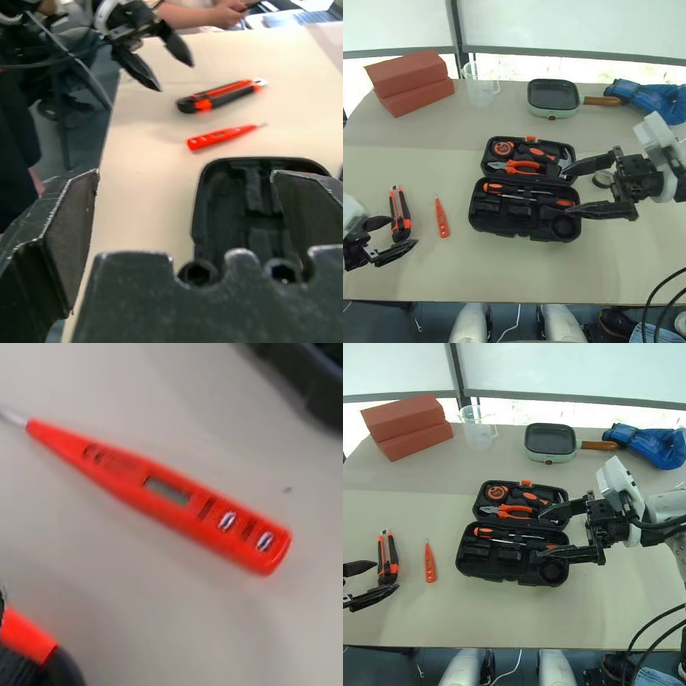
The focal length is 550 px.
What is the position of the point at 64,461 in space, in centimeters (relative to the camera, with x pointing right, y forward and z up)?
(-3.9, 20.1, 1.9)

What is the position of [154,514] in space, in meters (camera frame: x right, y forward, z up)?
(-0.006, 0.188, 0.000)

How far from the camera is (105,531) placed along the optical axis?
0.619 feet

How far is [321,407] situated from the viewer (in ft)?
0.679

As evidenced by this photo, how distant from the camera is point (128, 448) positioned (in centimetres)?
20.5

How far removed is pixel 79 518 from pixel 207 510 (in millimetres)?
44

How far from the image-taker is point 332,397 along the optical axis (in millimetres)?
198

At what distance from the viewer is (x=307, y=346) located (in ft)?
0.654

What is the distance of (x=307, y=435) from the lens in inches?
8.34

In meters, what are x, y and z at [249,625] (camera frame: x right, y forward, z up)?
(0.025, 0.175, -0.036)

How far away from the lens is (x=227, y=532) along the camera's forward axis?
0.584 ft

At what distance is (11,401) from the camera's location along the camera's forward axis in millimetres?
213

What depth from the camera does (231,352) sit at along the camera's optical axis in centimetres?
23.0

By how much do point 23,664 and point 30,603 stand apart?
1.16 inches
